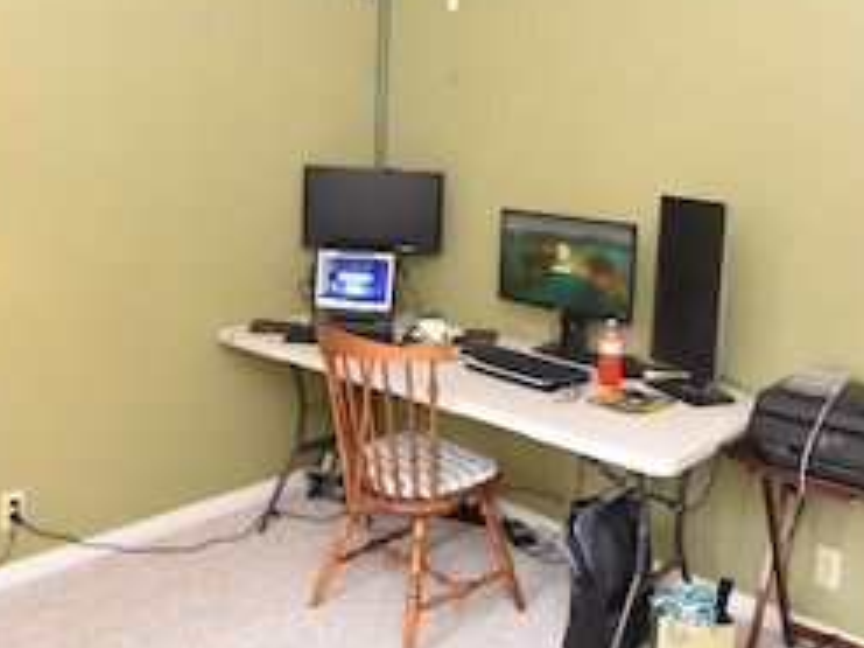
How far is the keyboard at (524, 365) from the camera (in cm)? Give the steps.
Edge pixels: (461, 352), (588, 380)
Actual size ≈ 39.7 cm
Apparent size = √((588 − 461)² + (380 − 352)²) = 130 px
Focal length ≈ 950 px
Distance from the camera = focal length × actual size ÷ apparent size = 950 × 39.7 ÷ 130 = 290.1 cm
